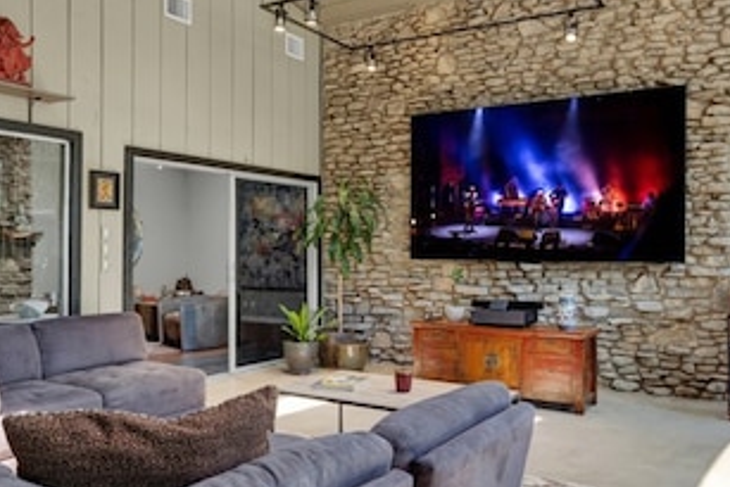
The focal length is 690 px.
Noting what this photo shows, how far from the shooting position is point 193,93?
627 cm

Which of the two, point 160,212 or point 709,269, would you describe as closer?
point 709,269

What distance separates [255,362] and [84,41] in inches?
138

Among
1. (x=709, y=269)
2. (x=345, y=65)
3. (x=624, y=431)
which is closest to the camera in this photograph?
(x=624, y=431)

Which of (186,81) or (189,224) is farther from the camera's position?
(189,224)

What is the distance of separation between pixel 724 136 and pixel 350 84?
3871 mm

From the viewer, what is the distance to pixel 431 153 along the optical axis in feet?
22.6

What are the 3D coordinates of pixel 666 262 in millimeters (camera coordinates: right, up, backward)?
(2588, -159, -5719)

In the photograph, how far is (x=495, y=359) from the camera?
579 centimetres

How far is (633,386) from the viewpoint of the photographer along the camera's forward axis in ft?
19.5

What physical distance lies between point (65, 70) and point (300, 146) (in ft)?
9.15

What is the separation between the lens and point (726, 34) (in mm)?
5541

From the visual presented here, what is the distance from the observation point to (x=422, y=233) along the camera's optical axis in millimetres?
6991

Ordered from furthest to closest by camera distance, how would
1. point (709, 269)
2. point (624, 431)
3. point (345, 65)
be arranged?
1. point (345, 65)
2. point (709, 269)
3. point (624, 431)

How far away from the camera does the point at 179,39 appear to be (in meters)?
6.12

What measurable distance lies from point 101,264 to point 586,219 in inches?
160

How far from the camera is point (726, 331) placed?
219 inches

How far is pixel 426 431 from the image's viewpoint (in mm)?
2092

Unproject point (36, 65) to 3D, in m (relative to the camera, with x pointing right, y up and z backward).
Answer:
(-2.32, 1.28, -5.05)

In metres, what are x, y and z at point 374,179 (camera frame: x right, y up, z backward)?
(0.12, 0.70, -7.44)

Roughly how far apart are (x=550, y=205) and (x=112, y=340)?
12.5 ft

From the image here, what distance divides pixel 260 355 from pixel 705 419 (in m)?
4.31

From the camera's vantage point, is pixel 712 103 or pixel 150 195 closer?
pixel 712 103
